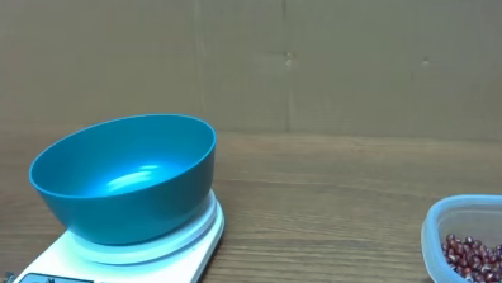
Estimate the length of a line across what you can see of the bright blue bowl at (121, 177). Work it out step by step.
Real size ~ 13.6 cm
Opposite edges: (46, 201), (213, 159)
Size in the image = sqrt((213 - 46)**2 + (201 - 159)**2) = 172 px
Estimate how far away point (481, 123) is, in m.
0.566
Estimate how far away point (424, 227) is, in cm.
29.7
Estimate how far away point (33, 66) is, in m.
0.737
